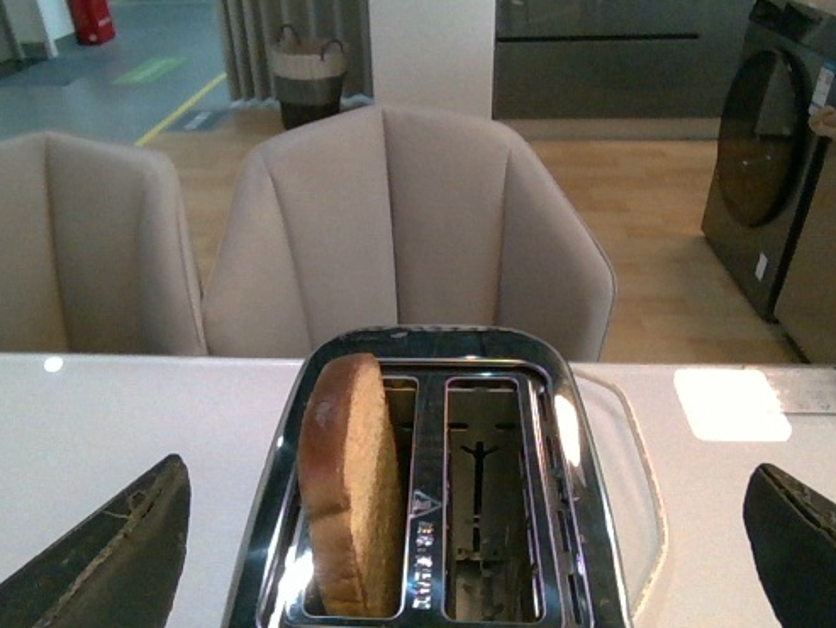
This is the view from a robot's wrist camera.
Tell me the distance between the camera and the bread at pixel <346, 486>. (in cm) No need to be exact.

25 cm

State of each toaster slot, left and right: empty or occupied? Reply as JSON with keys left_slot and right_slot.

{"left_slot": "occupied", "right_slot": "empty"}

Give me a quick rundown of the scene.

A shiny two-slot toaster sits on a white table between two dark gripper fingers, with a slice of bread sticking out of it. Beige padded chairs are on the far side of the table. Behind them are a wood-look floor, a two-tone basket by a grey curtain, and a dark front-loading washer or dryer on the right.

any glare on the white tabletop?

Yes, there's a bright, blown-out reflection on the right side and a small bright spot on the left.

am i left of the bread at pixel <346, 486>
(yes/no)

No

